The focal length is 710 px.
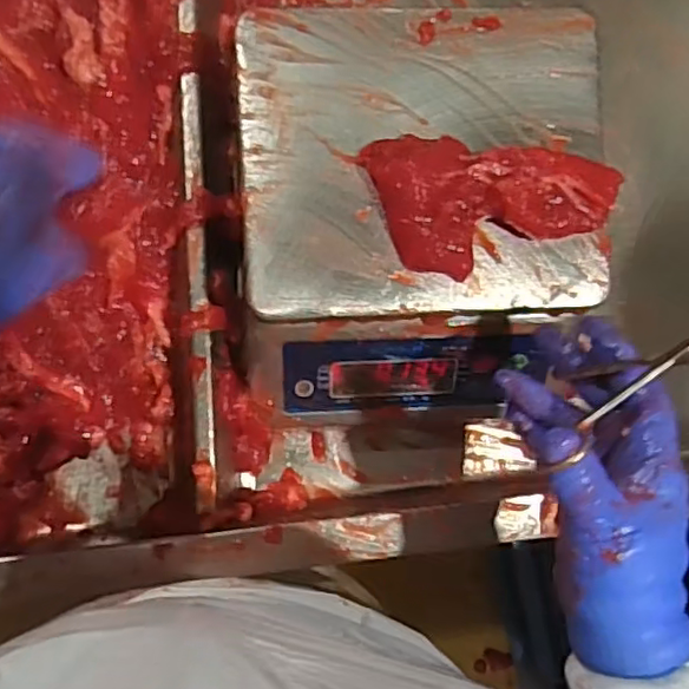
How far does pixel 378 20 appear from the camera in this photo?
1.455 ft

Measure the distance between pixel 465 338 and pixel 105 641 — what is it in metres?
0.31

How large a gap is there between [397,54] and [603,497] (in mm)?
286

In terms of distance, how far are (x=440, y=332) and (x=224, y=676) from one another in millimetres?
292

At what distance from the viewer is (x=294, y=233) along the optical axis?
1.399ft

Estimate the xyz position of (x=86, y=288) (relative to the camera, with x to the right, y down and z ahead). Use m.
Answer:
(-0.187, -0.040, 0.512)

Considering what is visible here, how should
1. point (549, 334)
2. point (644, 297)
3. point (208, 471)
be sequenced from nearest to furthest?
point (549, 334) < point (208, 471) < point (644, 297)

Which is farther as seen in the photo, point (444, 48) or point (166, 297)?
point (166, 297)

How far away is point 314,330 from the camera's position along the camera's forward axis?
0.46m

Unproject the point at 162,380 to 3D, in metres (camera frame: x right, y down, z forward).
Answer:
(-0.135, 0.027, 0.523)

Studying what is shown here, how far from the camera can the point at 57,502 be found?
51.7 centimetres

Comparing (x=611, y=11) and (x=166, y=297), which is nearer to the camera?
(x=166, y=297)

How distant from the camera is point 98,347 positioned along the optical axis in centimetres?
52.0

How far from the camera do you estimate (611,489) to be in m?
0.35

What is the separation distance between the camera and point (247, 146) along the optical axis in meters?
0.43

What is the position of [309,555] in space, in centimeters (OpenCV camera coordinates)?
(-2.5, 14.9, 49.5)

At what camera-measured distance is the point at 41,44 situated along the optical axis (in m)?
0.49

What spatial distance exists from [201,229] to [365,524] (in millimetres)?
237

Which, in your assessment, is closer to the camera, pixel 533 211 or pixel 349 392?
pixel 533 211

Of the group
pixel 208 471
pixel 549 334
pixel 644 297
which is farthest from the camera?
pixel 644 297

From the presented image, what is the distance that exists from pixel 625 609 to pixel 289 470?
26.2 cm

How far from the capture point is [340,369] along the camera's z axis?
1.569ft

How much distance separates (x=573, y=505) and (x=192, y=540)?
0.876 ft
